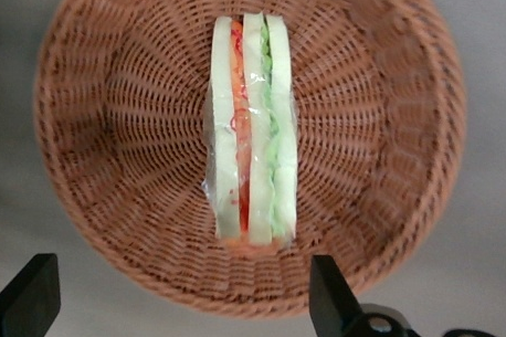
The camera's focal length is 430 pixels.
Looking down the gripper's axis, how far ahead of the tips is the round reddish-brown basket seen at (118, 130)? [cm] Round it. It's 20 centimeters.
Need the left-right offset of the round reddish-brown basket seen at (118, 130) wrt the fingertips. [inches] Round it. 3 inches left, approximately.
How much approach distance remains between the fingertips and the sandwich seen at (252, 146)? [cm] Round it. Close to 8 centimeters.
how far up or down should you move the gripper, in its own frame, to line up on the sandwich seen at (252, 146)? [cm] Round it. You'd move 3 centimeters up.
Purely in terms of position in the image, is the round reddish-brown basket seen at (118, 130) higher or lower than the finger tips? The round reddish-brown basket seen at (118, 130) is higher in the image.
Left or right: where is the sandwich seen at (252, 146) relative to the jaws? Confirmed: right.
